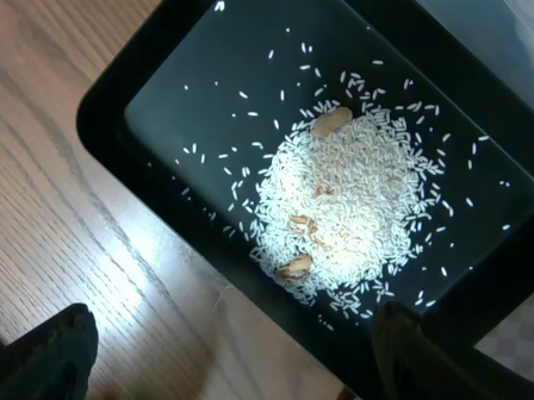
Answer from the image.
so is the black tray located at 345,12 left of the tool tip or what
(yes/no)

no

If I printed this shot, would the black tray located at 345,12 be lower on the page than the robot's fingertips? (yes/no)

no

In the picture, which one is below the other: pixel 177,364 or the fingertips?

pixel 177,364

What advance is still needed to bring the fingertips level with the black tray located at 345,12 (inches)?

7.9 in

